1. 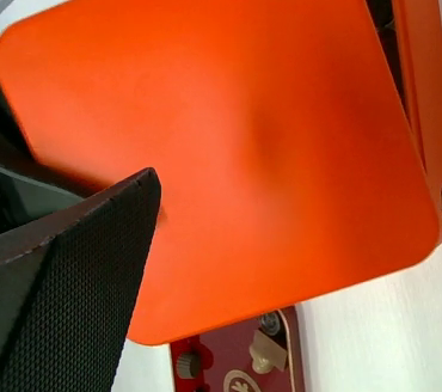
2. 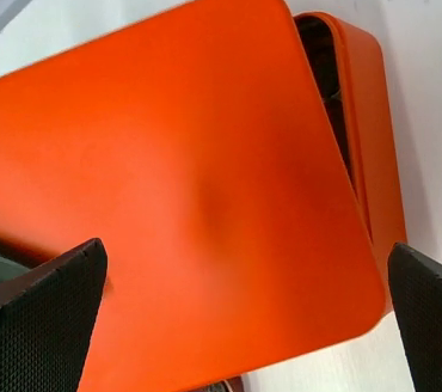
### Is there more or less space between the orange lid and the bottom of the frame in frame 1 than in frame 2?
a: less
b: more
b: more

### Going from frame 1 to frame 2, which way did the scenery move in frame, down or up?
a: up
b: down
b: down

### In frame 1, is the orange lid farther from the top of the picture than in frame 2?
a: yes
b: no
b: no

